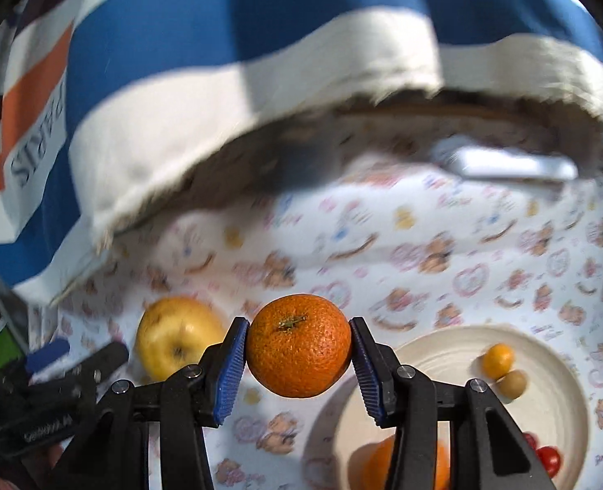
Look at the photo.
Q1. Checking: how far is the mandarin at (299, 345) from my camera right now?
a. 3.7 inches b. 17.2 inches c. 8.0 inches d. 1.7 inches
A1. a

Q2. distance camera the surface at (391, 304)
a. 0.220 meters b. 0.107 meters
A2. a

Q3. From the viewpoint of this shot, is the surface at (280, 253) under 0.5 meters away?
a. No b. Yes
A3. b

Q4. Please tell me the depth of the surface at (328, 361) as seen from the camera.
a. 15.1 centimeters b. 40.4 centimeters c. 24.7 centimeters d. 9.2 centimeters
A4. d

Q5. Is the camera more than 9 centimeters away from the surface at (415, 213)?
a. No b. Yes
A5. b

